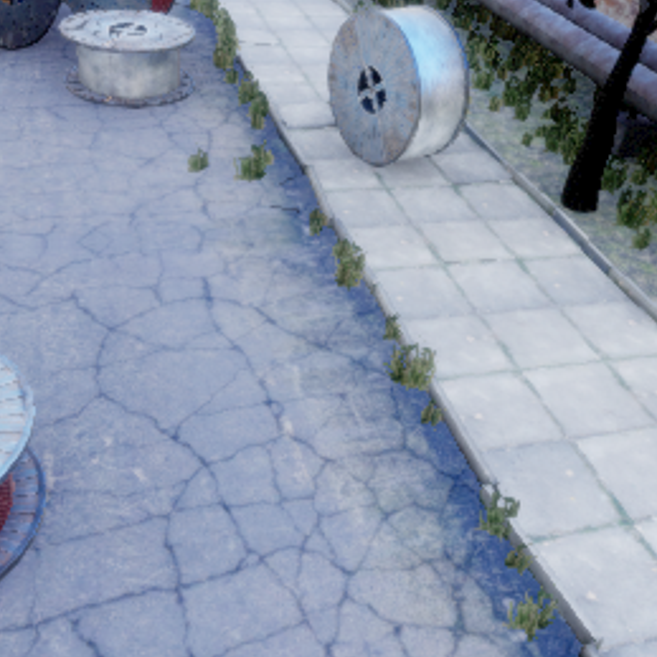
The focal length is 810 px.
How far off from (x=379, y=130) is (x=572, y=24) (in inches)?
206

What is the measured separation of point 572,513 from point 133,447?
146 inches

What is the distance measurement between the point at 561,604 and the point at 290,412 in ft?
9.23

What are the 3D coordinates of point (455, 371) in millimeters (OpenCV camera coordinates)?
(1259, 437, 8104)

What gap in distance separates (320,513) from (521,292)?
13.8 ft

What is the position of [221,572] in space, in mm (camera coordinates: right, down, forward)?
(-782, 1782, 5897)

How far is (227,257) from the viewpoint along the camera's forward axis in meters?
9.38

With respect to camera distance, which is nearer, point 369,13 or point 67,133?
point 369,13

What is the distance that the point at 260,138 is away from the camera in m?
12.2

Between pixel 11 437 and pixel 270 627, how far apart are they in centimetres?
222

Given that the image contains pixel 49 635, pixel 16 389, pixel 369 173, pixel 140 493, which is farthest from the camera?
pixel 369 173

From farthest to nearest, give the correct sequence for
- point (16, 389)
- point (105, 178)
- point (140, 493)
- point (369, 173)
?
point (369, 173), point (105, 178), point (140, 493), point (16, 389)

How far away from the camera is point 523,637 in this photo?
18.8 ft

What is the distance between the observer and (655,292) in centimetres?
974

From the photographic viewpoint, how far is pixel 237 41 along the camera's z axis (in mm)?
15201

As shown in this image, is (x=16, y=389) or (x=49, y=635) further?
(x=16, y=389)

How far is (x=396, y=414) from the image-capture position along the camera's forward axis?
7.49m

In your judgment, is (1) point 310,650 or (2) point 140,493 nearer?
(1) point 310,650

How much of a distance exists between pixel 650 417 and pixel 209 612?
4660mm

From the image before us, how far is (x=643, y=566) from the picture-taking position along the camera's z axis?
6.36 m

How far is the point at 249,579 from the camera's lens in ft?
19.3

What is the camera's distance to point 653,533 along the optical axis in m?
6.64

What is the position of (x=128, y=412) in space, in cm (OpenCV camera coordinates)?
(-178, 75, 714)
